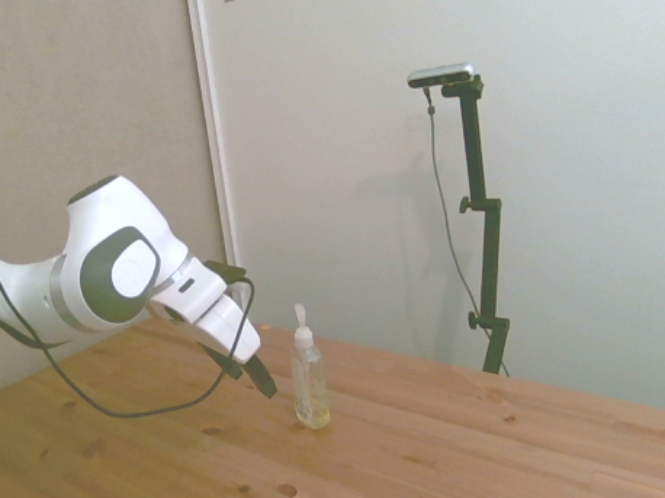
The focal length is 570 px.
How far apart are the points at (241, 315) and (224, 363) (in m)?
0.177
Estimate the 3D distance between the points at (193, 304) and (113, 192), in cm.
15.3
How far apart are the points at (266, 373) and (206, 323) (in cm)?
13.8
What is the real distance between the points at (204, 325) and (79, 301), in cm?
14.5
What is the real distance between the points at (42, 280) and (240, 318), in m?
0.221
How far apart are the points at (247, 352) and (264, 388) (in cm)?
10.2
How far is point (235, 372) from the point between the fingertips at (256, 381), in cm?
4.2
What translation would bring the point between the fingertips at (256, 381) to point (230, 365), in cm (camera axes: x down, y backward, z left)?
-1.7, -2.3, 3.8
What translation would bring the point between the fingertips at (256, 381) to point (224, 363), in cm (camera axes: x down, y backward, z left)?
-2.1, -1.8, 4.6
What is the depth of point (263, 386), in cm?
74.7
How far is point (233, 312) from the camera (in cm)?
66.3
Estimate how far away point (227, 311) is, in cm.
66.1
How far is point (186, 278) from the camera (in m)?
0.683
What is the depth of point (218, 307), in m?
0.664
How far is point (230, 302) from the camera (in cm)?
66.5
